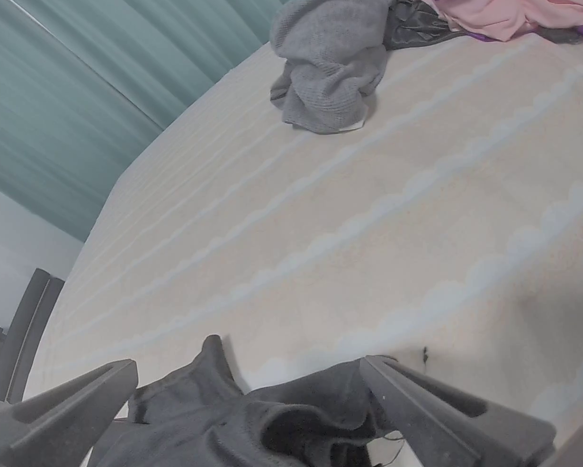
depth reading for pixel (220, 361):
0.165 m
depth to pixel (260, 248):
0.223 m
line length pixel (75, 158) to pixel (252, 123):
1.789 m
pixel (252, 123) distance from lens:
0.403 m
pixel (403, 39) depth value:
0.277 m
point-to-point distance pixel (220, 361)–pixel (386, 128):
0.246 m
